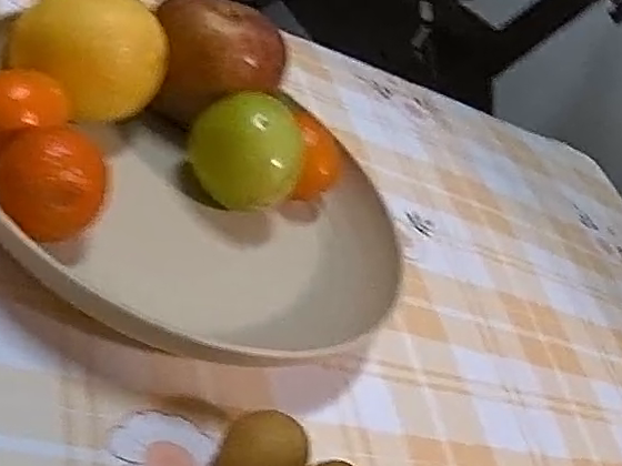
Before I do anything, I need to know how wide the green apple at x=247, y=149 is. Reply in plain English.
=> The estimated width of the green apple at x=247, y=149 is 0.045 metres.
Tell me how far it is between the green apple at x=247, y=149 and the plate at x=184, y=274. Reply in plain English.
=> The green apple at x=247, y=149 and the plate at x=184, y=274 are 0.055 metres apart.
